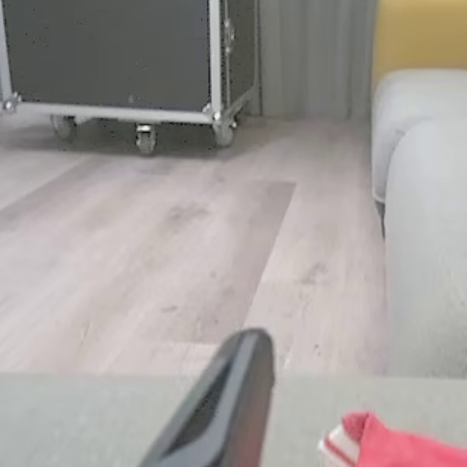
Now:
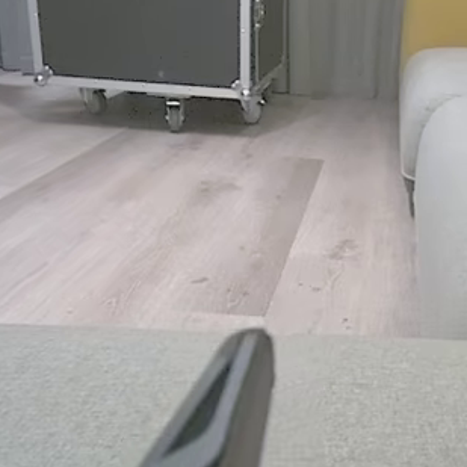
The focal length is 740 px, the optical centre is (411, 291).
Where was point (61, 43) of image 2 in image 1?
[29, 70]
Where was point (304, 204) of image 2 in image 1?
[276, 229]
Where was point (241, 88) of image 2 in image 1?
[212, 112]
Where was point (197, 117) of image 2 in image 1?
[168, 141]
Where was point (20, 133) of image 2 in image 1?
out of view
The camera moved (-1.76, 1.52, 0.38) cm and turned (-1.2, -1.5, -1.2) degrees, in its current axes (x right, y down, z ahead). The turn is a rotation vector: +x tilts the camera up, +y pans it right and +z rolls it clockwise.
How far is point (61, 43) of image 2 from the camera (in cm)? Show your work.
Match in image 1: (29, 70)
Lens distortion: small
Without the rotation = (29, 70) rotated by (1.2, 1.5, 1.2) degrees = (56, 48)
Shift in x = 56 − 61 = -5 px, too small to triangulate
Depth ≈ 242.5 cm
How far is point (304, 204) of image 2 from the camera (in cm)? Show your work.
Match in image 1: (276, 229)
Lens distortion: small
Without the rotation = (276, 229) rotated by (1.2, 1.5, 1.2) degrees = (297, 211)
Shift in x = 297 − 304 = -7 px, too small to triangulate
Depth ≈ 190.9 cm
